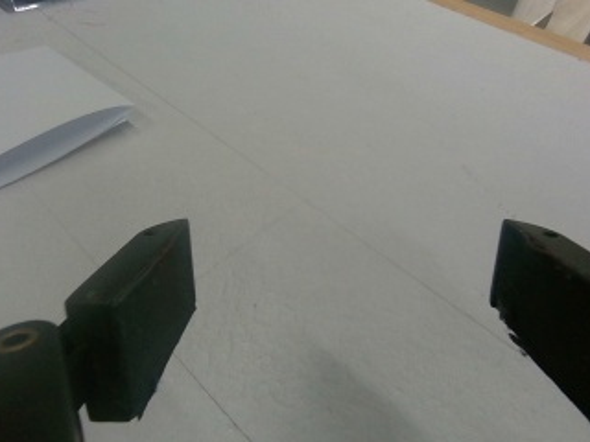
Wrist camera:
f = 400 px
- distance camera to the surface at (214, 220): 190 mm.
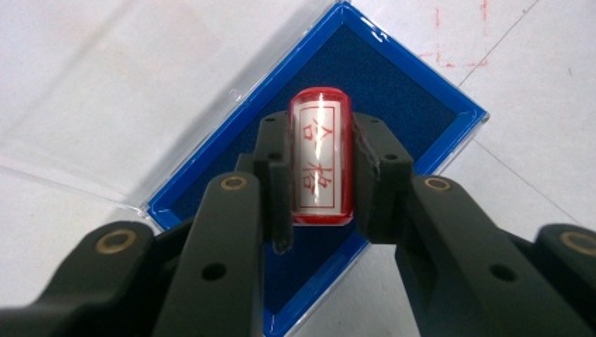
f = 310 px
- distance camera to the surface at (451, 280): 58 mm.
